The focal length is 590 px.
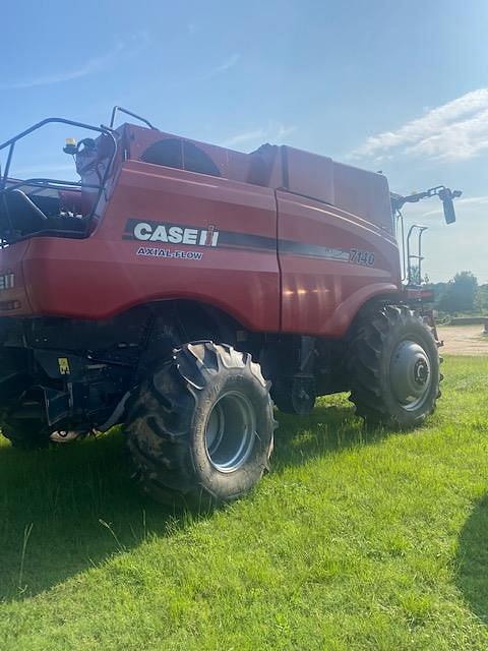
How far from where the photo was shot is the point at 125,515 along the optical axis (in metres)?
4.15

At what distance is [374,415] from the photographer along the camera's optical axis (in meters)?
6.29

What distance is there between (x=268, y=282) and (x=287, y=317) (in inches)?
16.3

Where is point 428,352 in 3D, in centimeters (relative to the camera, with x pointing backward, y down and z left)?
(-693, 31, -215)

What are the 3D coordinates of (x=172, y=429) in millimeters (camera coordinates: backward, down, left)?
(-3883, 682, 469)

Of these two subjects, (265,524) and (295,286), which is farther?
(295,286)

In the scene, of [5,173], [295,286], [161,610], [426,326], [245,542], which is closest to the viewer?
[161,610]

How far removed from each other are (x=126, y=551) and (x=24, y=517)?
3.33 ft

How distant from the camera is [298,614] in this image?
2812mm

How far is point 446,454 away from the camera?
17.7ft

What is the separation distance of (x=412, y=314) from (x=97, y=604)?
4.84 m

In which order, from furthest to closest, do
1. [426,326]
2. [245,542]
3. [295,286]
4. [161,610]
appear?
1. [426,326]
2. [295,286]
3. [245,542]
4. [161,610]

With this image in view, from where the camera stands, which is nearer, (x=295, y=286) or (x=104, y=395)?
(x=104, y=395)

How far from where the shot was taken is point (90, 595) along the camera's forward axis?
3062mm

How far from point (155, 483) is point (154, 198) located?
198cm

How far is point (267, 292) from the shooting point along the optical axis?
5051 mm

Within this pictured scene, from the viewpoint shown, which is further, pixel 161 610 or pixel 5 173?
pixel 5 173

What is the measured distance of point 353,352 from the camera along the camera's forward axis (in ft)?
20.6

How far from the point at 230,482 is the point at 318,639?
1.71 metres

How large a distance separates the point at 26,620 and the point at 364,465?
3.00 m

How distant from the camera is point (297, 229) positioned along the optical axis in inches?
214

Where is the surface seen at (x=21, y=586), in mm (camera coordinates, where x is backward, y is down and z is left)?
(-3184, 1400, 1192)

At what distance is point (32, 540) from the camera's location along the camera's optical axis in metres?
3.77
